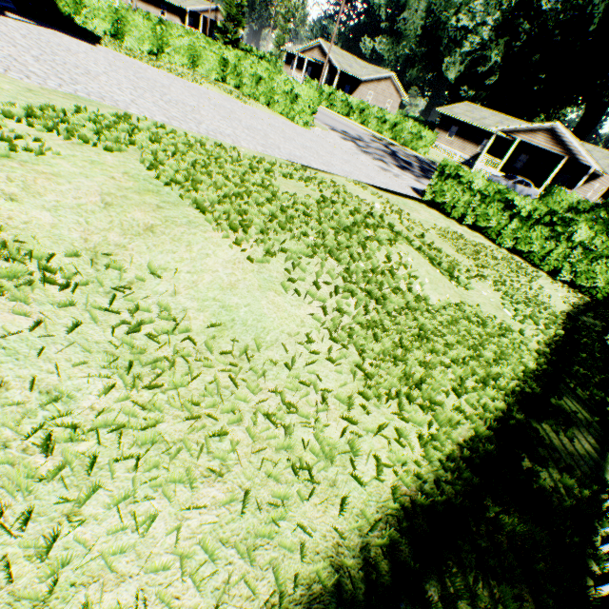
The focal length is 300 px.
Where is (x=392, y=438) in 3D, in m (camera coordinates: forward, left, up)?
(2.11, -0.61, -0.93)

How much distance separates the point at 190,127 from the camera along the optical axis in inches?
266

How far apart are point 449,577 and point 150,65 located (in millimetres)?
18341

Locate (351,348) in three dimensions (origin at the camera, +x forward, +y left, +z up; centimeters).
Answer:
(274, -42, -40)

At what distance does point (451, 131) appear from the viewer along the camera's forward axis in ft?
149

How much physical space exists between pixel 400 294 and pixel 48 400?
327 centimetres

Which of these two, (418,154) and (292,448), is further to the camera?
(418,154)

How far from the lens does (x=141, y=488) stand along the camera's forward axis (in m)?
1.42

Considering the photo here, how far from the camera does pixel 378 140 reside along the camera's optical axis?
28.9 m

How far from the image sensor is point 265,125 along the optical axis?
1245cm

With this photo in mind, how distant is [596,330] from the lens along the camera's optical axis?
24.9ft

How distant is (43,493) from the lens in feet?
4.25

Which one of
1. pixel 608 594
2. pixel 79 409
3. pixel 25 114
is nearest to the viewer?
pixel 79 409

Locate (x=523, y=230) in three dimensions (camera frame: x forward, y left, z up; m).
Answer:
(11.02, -7.93, 2.67)

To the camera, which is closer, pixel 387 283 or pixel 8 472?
pixel 8 472

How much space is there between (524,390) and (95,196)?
4482 millimetres

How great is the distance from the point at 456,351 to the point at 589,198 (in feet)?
157

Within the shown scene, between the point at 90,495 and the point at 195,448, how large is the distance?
471 mm

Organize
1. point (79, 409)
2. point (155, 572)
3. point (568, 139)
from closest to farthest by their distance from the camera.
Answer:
point (155, 572), point (79, 409), point (568, 139)

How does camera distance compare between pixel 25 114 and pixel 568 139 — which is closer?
pixel 25 114

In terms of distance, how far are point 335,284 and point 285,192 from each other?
194 centimetres

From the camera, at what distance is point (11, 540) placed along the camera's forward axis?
45.5 inches

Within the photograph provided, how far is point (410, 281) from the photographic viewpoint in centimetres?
408
